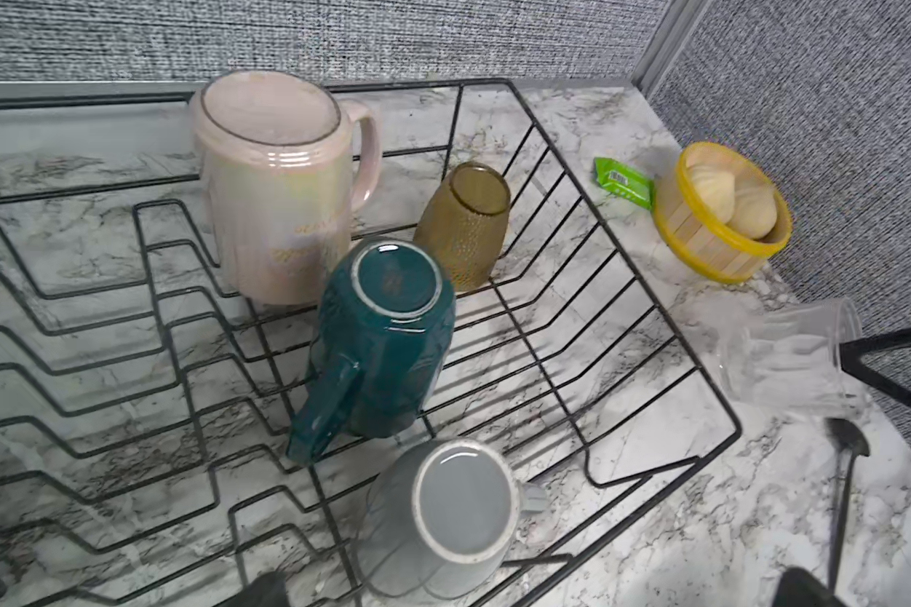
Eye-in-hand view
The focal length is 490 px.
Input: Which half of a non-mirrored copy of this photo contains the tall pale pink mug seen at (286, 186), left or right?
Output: left
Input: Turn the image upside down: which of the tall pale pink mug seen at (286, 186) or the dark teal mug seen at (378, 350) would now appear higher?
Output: the dark teal mug
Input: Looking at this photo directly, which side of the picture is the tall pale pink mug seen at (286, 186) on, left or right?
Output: left
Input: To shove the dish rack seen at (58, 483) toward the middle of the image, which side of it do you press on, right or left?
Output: left
